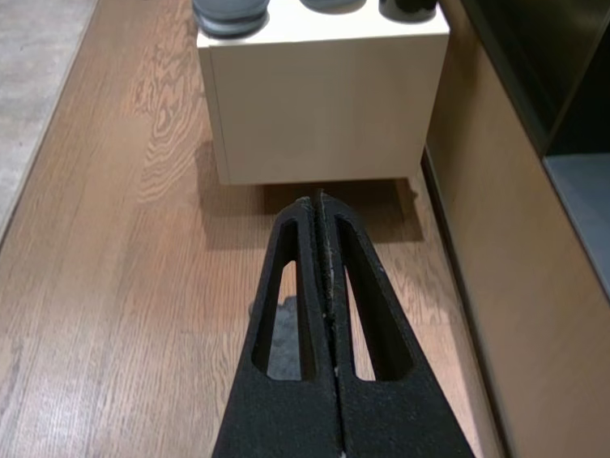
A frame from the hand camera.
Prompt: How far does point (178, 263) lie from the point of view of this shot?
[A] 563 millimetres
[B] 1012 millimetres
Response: B

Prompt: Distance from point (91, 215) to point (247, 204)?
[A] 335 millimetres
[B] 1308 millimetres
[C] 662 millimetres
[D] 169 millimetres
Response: A

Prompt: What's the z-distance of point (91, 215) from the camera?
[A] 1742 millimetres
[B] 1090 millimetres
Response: B

